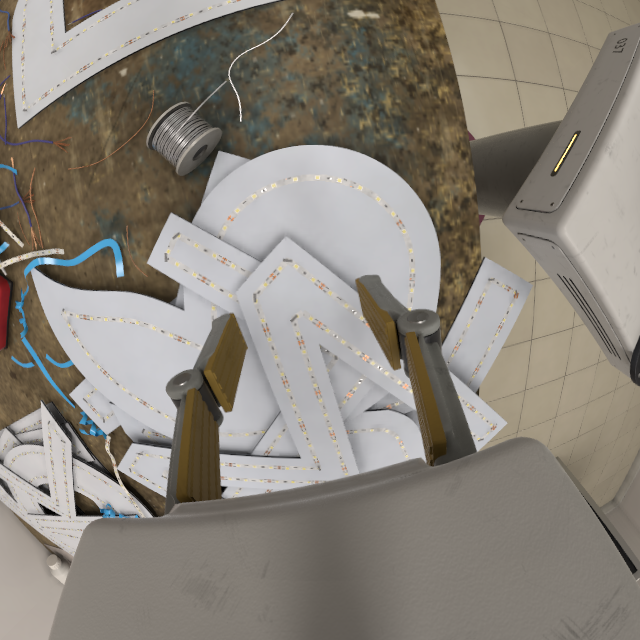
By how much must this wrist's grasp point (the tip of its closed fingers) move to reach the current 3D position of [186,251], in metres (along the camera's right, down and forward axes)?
(-0.095, -0.058, 0.071)

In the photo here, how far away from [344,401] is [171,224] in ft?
0.698

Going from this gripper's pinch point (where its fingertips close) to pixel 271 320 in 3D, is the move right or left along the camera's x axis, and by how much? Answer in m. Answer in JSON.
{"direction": "left", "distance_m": 0.028}

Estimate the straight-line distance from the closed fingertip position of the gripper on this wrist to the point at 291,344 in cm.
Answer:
10.1

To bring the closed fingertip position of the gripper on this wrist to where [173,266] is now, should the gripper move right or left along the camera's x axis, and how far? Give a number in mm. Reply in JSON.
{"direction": "left", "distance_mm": 107}

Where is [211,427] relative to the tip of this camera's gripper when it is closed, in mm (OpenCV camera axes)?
(-32, 38, -51)

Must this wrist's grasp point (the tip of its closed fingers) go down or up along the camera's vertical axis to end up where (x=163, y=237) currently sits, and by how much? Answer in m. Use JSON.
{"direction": "up", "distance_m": 0.069}

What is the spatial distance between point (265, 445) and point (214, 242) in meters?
0.197

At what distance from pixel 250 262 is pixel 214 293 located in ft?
0.127

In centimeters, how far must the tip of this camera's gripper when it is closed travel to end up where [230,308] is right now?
10.9

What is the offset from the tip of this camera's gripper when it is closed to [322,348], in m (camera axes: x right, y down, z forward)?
(0.012, 0.020, 0.107)

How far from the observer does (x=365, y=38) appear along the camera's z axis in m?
0.206

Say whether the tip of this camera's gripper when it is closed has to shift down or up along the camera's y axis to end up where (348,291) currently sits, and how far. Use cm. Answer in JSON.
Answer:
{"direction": "up", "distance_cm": 2.7}

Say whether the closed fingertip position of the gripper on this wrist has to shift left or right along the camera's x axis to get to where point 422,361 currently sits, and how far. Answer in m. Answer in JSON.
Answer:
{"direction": "right", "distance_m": 0.043}

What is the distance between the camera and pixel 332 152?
231 millimetres

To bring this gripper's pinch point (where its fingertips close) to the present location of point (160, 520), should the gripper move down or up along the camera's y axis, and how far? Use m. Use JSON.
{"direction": "down", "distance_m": 0.034}

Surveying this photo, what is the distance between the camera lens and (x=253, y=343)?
277 millimetres

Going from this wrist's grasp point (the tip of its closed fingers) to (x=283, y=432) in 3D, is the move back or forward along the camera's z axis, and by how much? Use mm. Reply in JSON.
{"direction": "forward", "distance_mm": 133}

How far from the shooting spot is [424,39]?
0.207 meters

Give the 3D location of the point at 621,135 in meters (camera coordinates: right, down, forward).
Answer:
(0.224, -0.137, 0.146)
